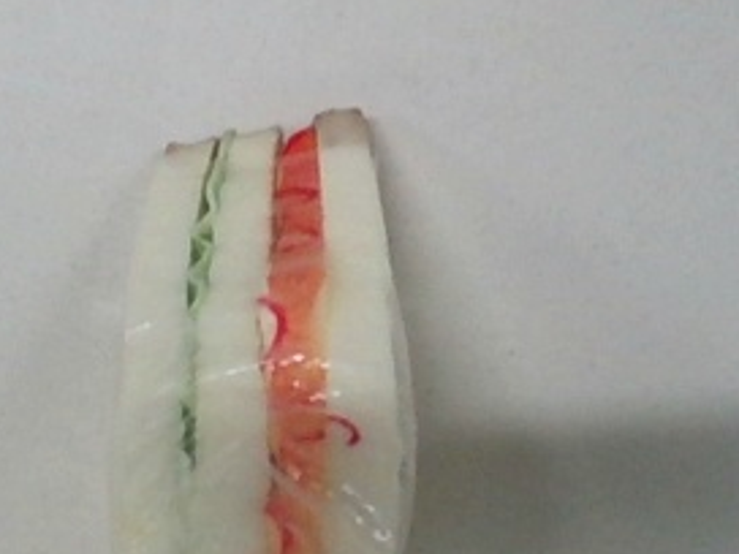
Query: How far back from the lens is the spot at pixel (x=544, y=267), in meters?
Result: About 0.238 meters
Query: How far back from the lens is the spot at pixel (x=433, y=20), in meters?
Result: About 0.237 meters
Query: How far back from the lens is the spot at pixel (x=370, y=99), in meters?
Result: About 0.238 meters
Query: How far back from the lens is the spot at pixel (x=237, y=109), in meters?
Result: About 0.239 meters
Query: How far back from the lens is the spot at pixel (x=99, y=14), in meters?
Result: About 0.239 meters
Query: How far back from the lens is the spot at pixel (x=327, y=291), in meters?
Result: About 0.199 meters
